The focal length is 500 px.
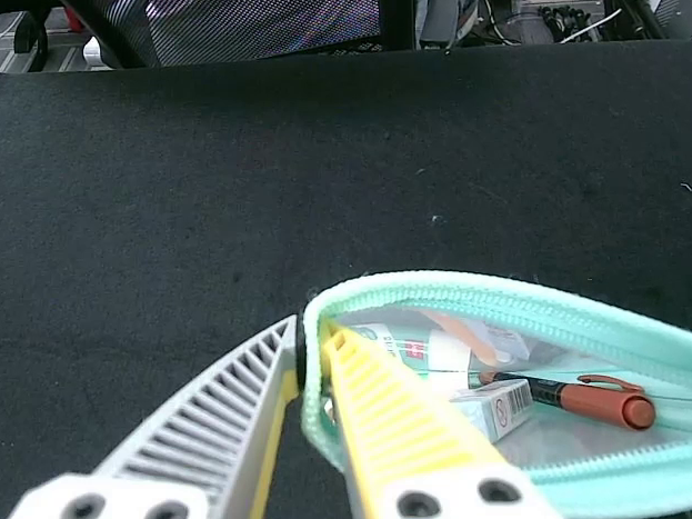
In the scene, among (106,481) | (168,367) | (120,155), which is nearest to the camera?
(106,481)

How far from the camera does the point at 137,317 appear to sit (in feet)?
1.154

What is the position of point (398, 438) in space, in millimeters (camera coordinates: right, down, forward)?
(9, 32, 92)

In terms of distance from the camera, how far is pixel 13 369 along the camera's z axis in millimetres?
340

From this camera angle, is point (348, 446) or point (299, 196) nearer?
point (348, 446)

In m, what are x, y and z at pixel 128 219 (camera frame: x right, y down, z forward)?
(-0.169, -0.031, 0.389)

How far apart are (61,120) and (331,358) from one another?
0.429 metres

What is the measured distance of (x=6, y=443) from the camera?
0.319 metres

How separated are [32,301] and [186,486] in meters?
0.347

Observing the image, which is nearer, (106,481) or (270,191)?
(106,481)

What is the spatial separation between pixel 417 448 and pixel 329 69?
0.399 meters

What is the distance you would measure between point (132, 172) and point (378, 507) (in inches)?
15.47

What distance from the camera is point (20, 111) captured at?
17.55 inches

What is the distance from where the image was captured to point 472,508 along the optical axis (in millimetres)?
73

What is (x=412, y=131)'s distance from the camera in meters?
0.401

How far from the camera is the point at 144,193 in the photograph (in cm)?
39.8

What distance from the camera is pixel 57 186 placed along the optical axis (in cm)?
40.8

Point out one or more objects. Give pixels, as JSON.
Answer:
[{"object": "pouch", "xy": [521, 308]}]
